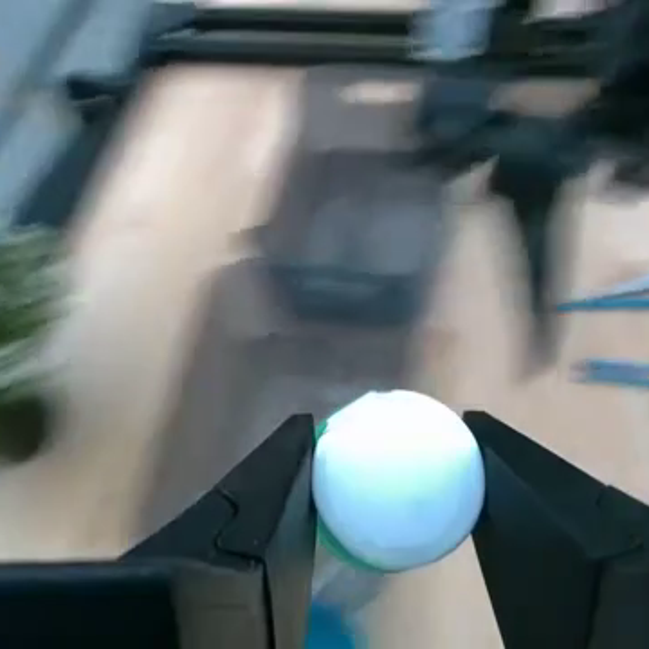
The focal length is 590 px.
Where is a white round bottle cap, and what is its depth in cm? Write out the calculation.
Position in the image: (401, 478)
Edge pixels: (398, 390), (398, 570)
Span in pixels = 570 - 390 = 180 px
True span: about 2.8 cm
Distance = focal length * true span / span in pixels = 590 * 2.8 / 180 = 9.2 cm
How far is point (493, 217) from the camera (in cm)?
47.7
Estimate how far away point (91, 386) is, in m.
0.439
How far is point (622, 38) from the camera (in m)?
0.190
